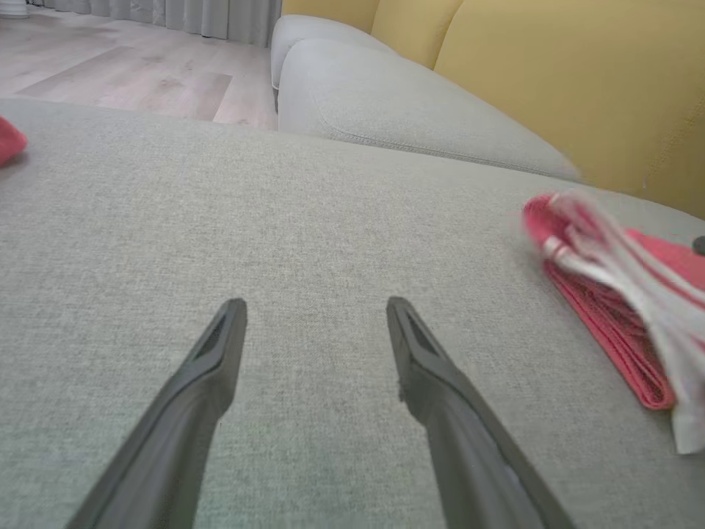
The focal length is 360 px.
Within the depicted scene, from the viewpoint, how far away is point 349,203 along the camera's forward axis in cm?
26.7

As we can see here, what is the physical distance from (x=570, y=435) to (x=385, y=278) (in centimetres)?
11.3

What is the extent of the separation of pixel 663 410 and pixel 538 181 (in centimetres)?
30.6

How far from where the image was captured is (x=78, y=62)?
64.83 inches

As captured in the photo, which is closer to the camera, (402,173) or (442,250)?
(442,250)

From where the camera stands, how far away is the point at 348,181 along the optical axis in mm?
298

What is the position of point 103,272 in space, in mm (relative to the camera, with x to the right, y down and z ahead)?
(-119, 3, 159)

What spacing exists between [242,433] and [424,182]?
26.9 centimetres

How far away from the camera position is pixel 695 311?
0.20 meters

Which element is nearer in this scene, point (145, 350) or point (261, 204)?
point (145, 350)

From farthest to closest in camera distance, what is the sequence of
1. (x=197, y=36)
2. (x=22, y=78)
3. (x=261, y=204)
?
(x=197, y=36) > (x=22, y=78) > (x=261, y=204)

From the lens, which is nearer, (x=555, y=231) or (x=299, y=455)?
(x=299, y=455)

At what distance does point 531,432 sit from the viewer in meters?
0.16

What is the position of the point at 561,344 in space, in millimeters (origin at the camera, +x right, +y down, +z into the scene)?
(114, 44, 206)

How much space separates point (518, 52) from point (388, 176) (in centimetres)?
101.6

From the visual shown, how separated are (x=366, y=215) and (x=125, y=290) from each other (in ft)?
0.53

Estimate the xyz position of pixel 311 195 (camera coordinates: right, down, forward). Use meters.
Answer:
(-0.030, -0.050, 0.263)

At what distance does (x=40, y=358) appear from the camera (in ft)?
0.40

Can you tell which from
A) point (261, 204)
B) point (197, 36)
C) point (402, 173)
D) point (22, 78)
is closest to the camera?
point (261, 204)

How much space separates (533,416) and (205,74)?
234.7cm

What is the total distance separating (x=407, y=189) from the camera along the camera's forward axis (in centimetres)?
31.3

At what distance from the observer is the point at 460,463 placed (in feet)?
0.21

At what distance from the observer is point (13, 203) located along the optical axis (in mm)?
180
